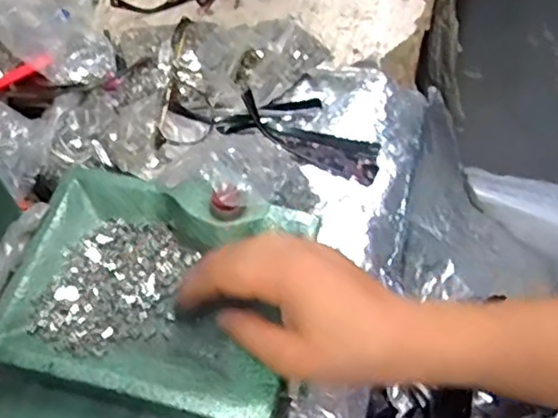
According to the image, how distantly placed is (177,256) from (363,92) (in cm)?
29.9

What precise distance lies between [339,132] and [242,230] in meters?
0.21

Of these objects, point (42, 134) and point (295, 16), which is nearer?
point (42, 134)

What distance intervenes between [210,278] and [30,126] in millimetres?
287

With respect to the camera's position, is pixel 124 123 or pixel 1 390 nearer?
pixel 1 390

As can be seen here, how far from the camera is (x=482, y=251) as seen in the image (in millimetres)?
767

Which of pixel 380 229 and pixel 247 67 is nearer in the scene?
pixel 380 229

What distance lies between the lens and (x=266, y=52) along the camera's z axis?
2.142 ft

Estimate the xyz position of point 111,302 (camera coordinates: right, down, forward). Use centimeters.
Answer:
(-11.2, 6.3, 42.0)

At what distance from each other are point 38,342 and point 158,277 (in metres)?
0.09

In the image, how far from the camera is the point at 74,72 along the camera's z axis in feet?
2.02

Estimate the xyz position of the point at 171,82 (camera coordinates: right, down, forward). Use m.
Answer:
(-0.104, -0.122, 0.612)

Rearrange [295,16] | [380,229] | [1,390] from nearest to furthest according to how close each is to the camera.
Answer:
1. [1,390]
2. [380,229]
3. [295,16]

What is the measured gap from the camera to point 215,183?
0.44 metres

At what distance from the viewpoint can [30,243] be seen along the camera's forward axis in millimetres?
436

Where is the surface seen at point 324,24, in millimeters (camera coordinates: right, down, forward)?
(53, -218, 759)

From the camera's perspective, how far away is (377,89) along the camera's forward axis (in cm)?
65.4

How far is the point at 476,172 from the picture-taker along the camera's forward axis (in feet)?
2.60

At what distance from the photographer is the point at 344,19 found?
2.556ft

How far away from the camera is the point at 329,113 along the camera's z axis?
2.087 feet

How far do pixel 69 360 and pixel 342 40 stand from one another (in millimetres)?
499

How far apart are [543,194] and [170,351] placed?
0.54m

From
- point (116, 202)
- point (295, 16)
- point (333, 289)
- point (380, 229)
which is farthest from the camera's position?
point (295, 16)
